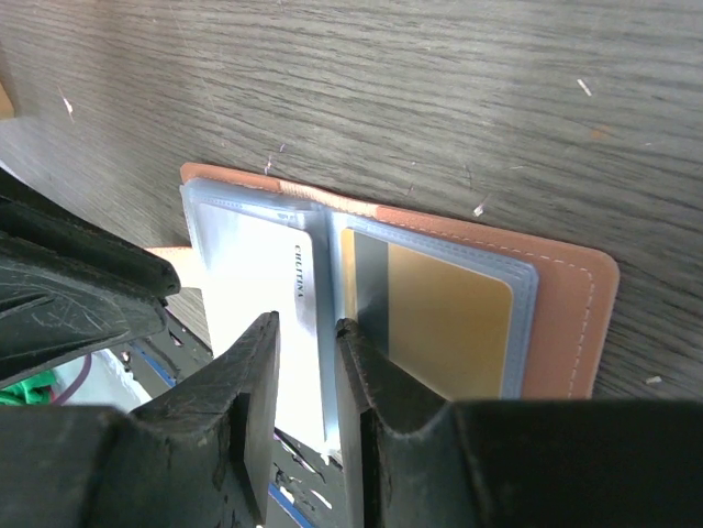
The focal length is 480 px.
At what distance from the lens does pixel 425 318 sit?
0.425ft

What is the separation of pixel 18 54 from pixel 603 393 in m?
0.382

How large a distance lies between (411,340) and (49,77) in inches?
11.08

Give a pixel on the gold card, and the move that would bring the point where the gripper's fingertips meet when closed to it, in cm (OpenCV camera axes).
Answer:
(449,319), offset (4.0, -0.6, -2.4)

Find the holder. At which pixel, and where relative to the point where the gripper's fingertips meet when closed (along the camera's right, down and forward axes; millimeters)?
[569,319], offset (61, -8, -43)

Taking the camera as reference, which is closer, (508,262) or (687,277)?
(687,277)

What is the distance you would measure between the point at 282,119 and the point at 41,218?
88 millimetres

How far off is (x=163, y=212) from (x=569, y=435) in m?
0.229

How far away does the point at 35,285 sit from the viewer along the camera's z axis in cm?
14.1

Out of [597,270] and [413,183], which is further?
[413,183]

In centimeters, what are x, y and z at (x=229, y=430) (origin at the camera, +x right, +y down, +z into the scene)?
(-1.8, 2.4, 6.7)

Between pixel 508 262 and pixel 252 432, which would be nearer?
pixel 252 432

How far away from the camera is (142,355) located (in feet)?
1.070

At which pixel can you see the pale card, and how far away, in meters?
(250,275), 0.167 meters

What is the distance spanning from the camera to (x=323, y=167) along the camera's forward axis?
0.142 metres

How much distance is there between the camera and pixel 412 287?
0.129 metres

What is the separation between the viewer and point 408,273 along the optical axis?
12.8 centimetres

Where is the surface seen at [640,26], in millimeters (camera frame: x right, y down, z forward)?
(47, -39, 81)

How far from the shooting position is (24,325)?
14.7cm

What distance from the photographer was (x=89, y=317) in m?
0.149
